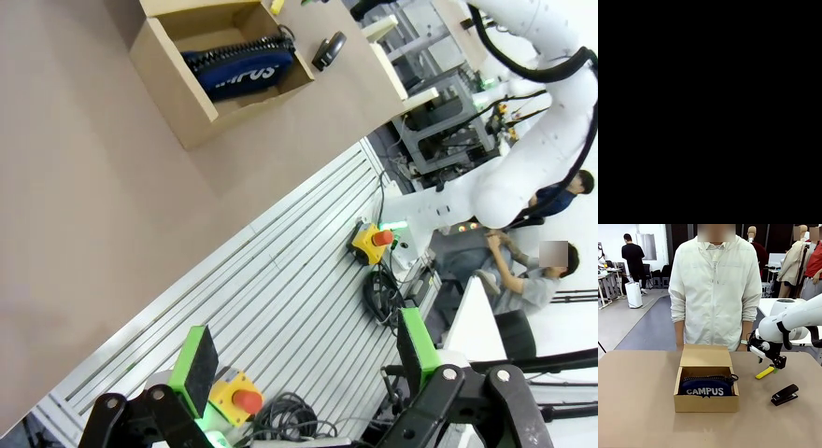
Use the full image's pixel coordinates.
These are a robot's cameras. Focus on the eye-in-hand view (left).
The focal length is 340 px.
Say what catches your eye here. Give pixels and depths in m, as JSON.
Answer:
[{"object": "pouch", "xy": [235, 68], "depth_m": 0.432}, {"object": "emergency-stop button", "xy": [376, 241], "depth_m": 0.818}, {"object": "box", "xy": [169, 78], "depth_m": 0.394}]

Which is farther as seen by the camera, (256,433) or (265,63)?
(256,433)

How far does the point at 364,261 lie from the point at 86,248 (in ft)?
2.21

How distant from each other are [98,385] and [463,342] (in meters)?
1.06

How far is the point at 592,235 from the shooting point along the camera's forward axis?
2.27m

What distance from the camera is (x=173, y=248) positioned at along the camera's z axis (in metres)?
0.42

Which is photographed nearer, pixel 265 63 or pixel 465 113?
pixel 265 63

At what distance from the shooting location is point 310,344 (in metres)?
0.71

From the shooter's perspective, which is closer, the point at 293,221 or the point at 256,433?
the point at 256,433

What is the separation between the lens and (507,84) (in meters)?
1.86

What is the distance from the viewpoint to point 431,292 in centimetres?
105.0

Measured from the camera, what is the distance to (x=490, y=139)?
6.906ft

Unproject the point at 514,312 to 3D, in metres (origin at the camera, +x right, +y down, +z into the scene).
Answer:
(1.061, 0.415, 1.410)

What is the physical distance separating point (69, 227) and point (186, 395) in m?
0.34

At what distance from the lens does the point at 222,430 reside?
1.703 ft

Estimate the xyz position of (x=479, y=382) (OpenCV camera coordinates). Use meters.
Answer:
(0.056, 0.048, 0.088)

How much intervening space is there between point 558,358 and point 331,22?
0.91 m

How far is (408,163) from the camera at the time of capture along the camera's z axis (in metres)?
2.75
